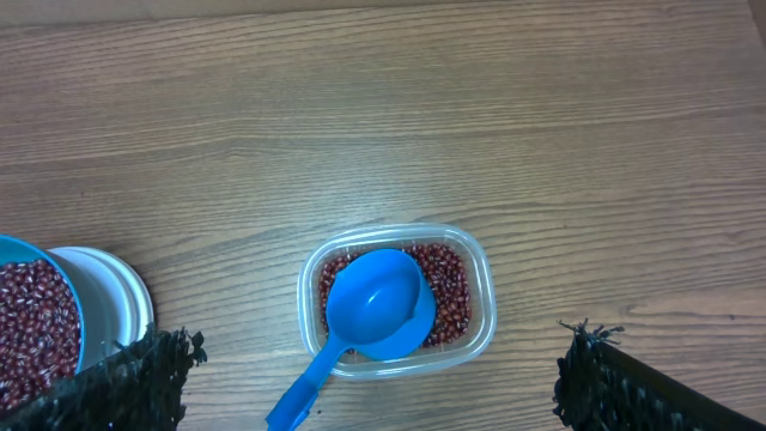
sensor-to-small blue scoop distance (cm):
27.8
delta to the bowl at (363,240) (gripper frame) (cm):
left: 1.5, then down: 8.4, then forward: 21.5
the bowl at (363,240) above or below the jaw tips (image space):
above
